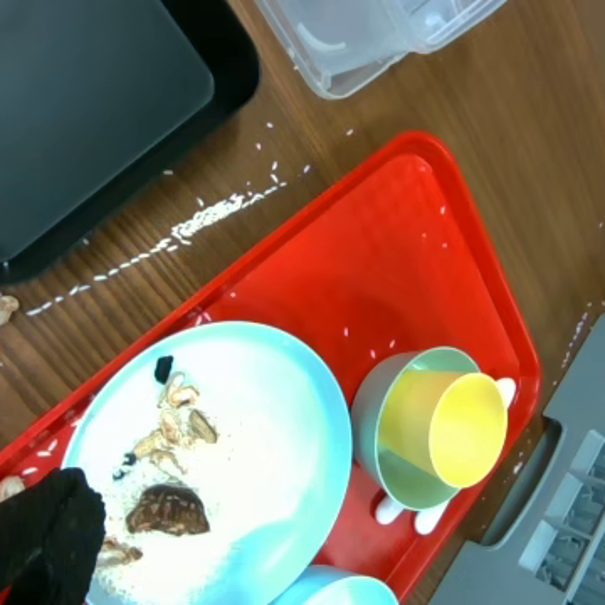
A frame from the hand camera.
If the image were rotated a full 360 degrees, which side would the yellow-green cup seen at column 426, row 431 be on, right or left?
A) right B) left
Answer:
A
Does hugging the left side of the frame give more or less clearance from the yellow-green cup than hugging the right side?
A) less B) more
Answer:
B
